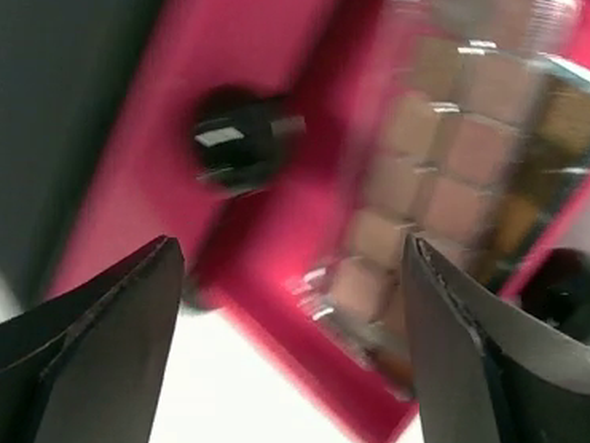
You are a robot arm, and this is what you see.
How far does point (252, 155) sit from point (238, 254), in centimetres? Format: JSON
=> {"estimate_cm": 10.1}
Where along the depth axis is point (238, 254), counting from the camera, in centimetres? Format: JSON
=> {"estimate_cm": 25.7}
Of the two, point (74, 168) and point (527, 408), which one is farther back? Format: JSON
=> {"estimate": "point (74, 168)"}
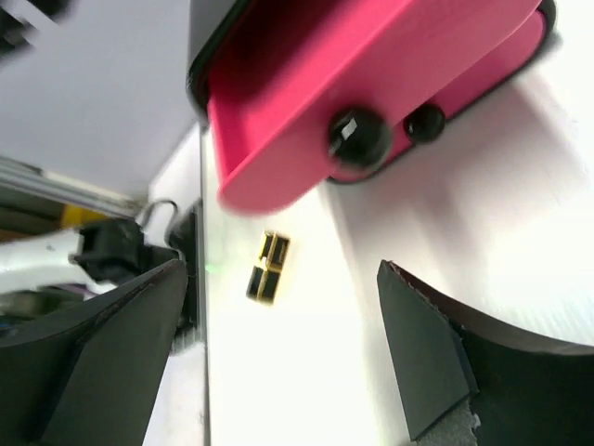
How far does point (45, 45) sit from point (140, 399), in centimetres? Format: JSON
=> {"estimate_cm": 65.0}
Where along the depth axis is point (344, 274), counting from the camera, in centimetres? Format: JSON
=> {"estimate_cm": 33.0}
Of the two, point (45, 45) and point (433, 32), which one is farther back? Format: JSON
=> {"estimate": "point (45, 45)"}
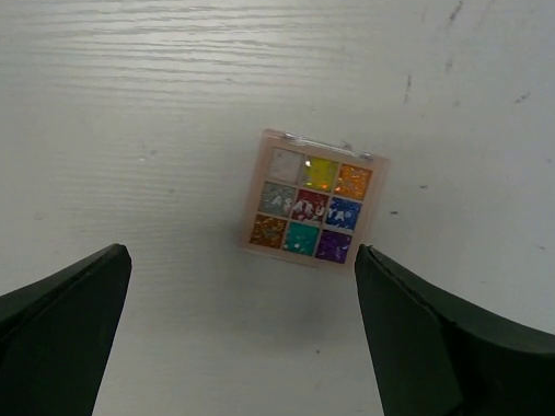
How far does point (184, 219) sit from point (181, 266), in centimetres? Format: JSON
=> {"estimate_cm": 2.9}
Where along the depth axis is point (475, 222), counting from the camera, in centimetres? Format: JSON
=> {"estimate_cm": 25.7}
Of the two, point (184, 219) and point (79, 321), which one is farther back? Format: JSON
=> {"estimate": "point (184, 219)"}
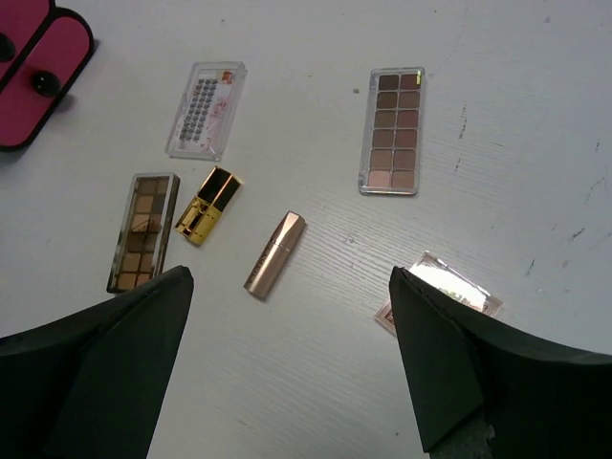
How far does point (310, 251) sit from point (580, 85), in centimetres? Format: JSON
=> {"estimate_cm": 27.8}
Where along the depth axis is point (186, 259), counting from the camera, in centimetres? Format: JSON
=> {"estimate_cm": 36.8}
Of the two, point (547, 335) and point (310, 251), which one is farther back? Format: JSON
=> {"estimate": "point (310, 251)"}
